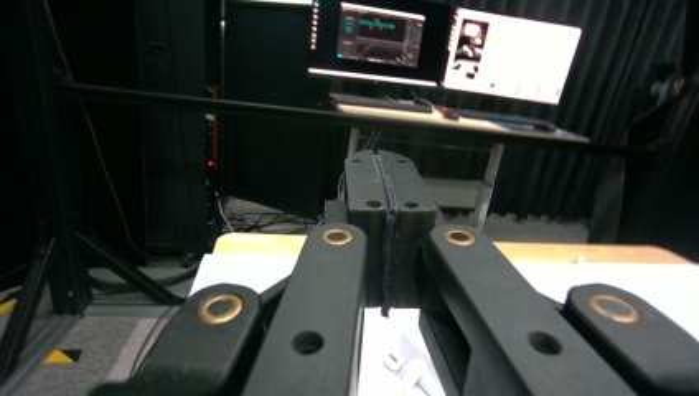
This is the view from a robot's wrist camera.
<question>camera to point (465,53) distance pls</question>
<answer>1.53 meters</answer>
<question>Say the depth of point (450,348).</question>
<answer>0.07 meters</answer>
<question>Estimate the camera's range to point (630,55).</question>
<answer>2.13 meters</answer>
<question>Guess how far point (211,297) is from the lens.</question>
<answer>0.06 meters</answer>
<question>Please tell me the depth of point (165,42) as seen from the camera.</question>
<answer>1.23 meters</answer>
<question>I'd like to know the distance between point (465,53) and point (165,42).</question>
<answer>1.18 meters</answer>
